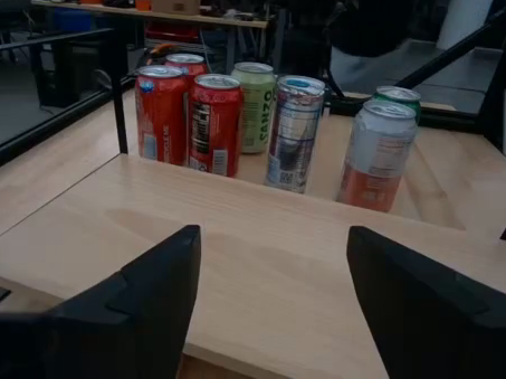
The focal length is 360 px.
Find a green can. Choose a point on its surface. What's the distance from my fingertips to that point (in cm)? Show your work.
Where the fingertips would meet: pixel (278, 244), depth ≈ 11.0 cm
Green can: pixel (402, 95), depth ≈ 42.6 cm
Ahead = object depth - fingertip depth = 42.6 - 11.0 = 31.6 cm
Right of the fingertips ≈ 17.6 cm
Down from the fingertips ≈ -12.0 cm
Distance = √(ahead² + right² + down²) = √(31.6² + 17.6² + (-12.0)²) = 38.1 cm
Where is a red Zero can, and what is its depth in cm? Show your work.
Pixel: (216, 93)
Opposite edges: (189, 125), (240, 125)
Span in pixels = 240 - 189 = 51 px
Physical span ≈ 6.1 cm
Distance from the camera = focal length · physical span / span in pixels = 360 · 6.1 / 51 = 43.1 cm
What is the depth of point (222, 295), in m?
0.253
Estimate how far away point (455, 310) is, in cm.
6.2
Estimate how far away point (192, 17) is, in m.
2.601
